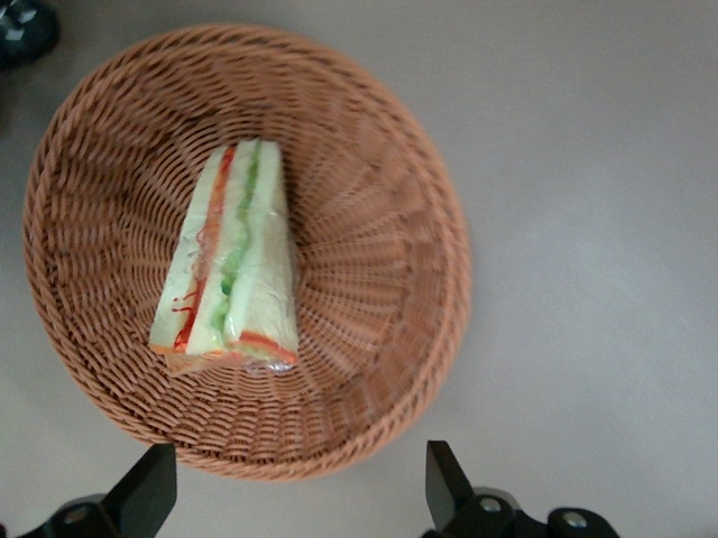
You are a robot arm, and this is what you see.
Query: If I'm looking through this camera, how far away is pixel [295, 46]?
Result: That's 24.1 centimetres.
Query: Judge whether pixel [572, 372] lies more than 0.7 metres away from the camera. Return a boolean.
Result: False
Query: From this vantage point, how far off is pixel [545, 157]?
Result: I'd say 28.5 centimetres.
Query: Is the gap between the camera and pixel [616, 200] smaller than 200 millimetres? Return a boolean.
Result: False
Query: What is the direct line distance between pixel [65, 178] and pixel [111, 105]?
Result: Approximately 5.9 centimetres.
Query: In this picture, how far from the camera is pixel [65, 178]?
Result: Somewhere near 28.2 centimetres.
